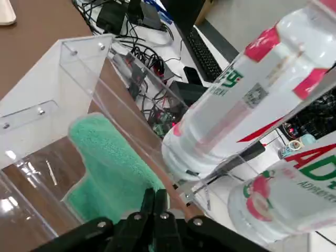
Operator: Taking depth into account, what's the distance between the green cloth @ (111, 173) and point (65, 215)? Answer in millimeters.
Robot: 219mm
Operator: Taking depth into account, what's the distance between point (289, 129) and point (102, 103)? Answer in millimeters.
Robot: 874mm
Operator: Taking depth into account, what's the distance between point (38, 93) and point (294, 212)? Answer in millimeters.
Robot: 298mm
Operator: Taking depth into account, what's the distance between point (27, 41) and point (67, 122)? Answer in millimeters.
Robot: 286mm
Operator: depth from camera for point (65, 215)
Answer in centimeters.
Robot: 31.5cm
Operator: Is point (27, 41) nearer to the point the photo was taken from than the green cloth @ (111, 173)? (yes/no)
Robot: No
